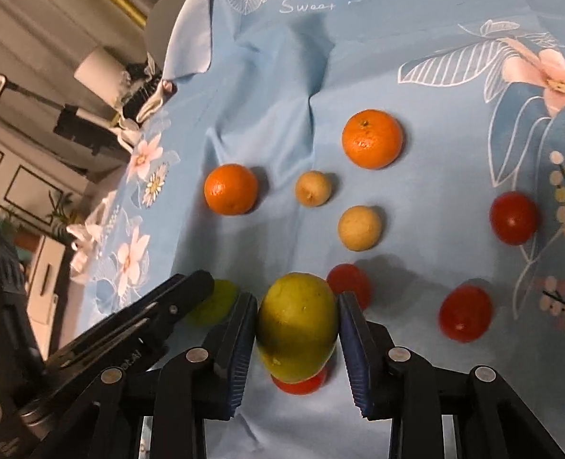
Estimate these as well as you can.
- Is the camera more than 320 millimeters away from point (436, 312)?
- No.
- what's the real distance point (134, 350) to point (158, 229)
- Around 24.9 centimeters, point to point.
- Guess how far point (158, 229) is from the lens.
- It's roughly 33.3 centimeters from the lens.
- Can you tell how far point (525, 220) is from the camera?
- Looks like 10.7 centimeters.
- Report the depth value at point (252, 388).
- Maybe 17.6 centimeters.
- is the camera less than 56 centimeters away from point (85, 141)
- No.
